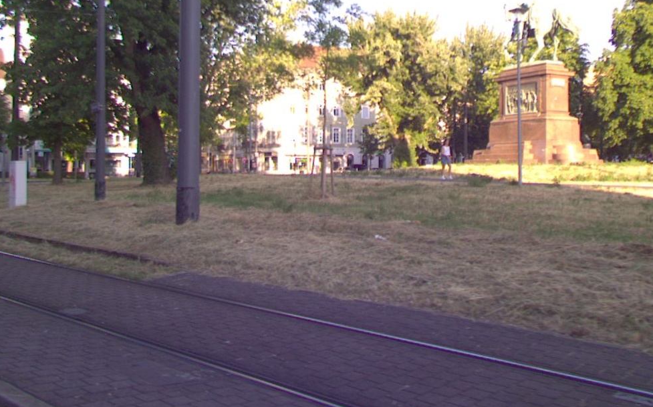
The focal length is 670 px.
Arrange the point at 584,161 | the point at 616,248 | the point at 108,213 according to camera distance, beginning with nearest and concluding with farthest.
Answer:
the point at 616,248, the point at 108,213, the point at 584,161

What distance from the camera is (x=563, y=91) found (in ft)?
122

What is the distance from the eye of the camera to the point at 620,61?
48792 mm

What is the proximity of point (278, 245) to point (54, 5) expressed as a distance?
57.5 feet

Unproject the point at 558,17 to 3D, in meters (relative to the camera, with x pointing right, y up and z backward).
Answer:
(13.22, 10.32, -36.41)

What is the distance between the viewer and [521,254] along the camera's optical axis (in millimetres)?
8143

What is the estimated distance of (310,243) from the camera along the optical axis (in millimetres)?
9586

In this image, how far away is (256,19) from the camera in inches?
1031

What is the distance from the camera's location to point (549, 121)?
119 ft

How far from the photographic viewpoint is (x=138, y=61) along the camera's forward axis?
24.6 m

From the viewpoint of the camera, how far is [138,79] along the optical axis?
992 inches

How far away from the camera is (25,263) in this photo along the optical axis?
1075 cm

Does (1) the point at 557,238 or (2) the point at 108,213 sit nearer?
(1) the point at 557,238

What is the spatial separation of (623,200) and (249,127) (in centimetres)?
3121

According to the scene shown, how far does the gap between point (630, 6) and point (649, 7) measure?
83.8 inches

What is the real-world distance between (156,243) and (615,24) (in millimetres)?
47885

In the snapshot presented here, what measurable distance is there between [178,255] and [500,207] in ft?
26.3

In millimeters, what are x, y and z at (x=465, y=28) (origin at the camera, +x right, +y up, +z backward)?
(15751, 19297, -73272)

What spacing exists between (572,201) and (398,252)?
9.48 metres

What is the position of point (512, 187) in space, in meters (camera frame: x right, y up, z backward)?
(6.22, 0.51, -21.81)

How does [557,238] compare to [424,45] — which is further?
[424,45]

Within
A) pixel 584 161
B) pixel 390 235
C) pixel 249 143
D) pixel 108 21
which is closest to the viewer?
pixel 390 235

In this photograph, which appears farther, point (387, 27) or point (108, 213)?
point (387, 27)
